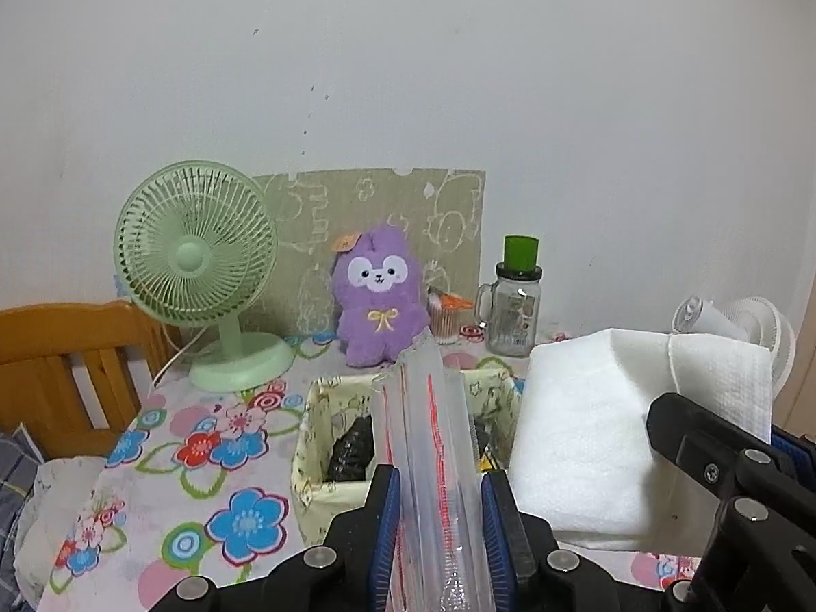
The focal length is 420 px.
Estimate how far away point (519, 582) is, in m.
0.072
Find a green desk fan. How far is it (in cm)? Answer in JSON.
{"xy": [198, 296], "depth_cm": 44.9}
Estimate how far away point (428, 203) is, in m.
0.667
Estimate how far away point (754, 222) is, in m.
0.781
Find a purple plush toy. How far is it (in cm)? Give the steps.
Location: (378, 302)
Endpoints: (335, 301), (423, 288)
Apparent size = sqrt((423 - 335)**2 + (301 - 288)**2) = 89 px
True size ~ 13.7 cm
Distance from the camera = focal length * true size / apparent size = 420 * 13.7 / 89 = 64.7 cm
